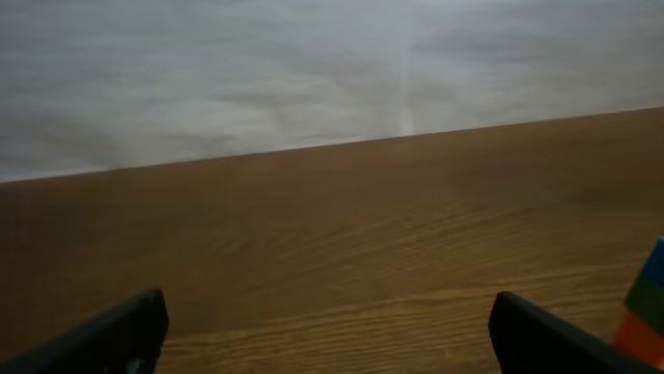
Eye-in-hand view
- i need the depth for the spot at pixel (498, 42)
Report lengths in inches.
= 23.8
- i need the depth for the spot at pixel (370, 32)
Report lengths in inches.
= 22.3
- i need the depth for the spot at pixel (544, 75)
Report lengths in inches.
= 25.6
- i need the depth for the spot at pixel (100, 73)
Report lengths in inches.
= 21.1
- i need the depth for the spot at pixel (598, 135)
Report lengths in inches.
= 24.3
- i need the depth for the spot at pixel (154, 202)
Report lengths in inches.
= 19.7
